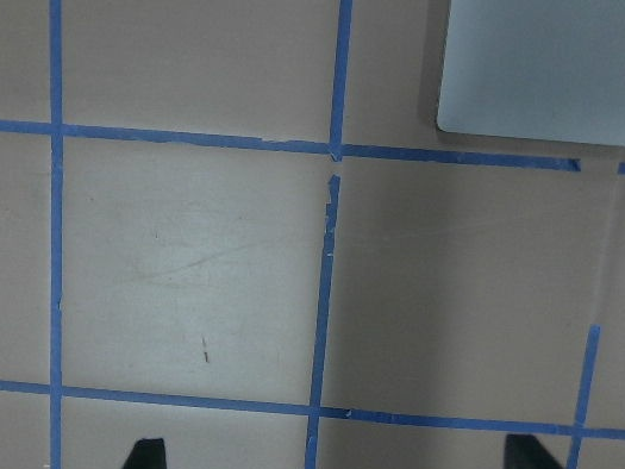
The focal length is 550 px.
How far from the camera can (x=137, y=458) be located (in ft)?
0.422

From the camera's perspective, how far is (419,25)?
0.450 m

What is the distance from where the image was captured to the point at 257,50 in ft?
1.481

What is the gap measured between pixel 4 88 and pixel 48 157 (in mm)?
66

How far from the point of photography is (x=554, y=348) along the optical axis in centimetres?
48.9

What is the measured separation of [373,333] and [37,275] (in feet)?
0.986

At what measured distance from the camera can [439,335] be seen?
1.598ft

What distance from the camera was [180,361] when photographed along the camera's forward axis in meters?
0.489

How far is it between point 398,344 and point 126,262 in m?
0.249

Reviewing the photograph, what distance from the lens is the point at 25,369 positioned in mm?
489

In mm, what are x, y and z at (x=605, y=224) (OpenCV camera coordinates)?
(245, -8, 474)

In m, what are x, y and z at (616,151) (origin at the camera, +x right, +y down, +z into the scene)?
(0.249, -0.068, 0.465)

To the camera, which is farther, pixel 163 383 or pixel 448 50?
pixel 163 383

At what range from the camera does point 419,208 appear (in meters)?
0.471

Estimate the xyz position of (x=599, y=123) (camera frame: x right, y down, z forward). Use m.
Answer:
(0.229, -0.089, 0.455)

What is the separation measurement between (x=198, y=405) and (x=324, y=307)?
5.79 inches

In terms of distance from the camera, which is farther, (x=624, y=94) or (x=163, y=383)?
(x=163, y=383)

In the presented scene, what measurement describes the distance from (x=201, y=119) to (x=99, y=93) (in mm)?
88

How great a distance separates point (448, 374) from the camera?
1.615ft

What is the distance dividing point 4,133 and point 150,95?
0.130 metres
